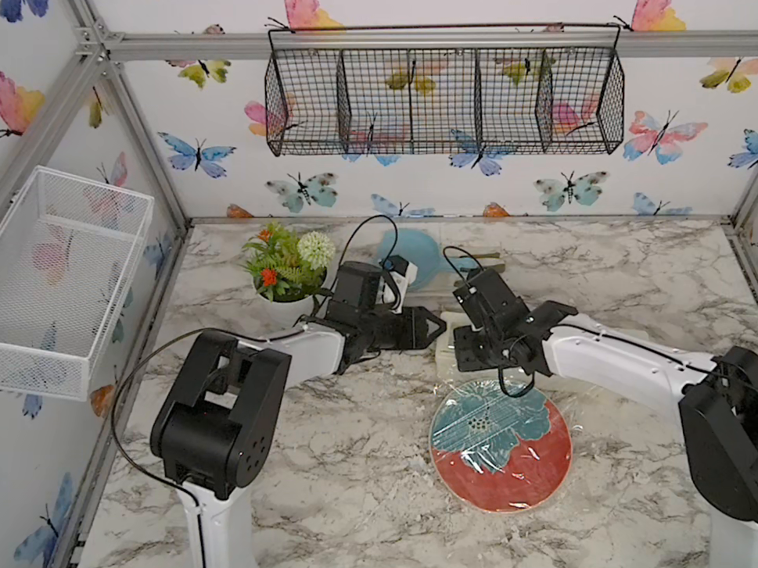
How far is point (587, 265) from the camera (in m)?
1.161
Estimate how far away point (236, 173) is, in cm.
118.0
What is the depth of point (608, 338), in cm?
61.3
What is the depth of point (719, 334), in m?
1.055
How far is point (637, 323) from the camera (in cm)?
107.2
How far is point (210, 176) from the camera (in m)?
1.184
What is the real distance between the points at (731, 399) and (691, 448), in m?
0.077
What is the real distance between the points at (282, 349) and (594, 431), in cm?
55.9
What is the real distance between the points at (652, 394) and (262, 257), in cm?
63.2
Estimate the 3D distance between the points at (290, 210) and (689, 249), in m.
0.828
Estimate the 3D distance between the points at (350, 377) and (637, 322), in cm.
52.7
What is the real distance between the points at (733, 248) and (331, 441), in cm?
88.9
